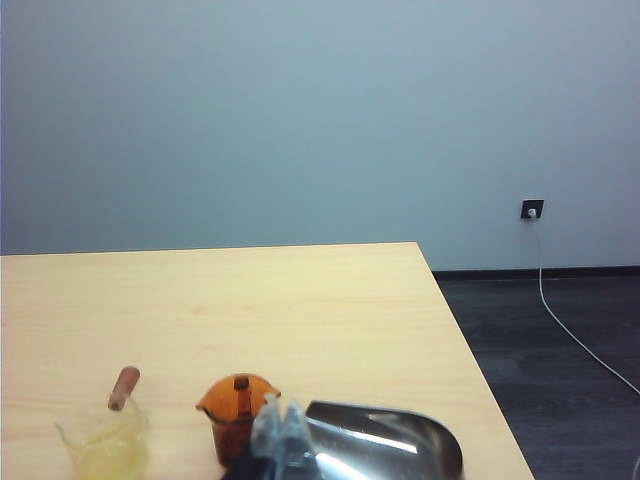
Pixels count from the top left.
sensor-to-surface at (x=22, y=65) distance	5.3 feet
depth at the surface at (x=562, y=129)	6.1 feet
range to the surface at (x=70, y=323)	2.0 feet
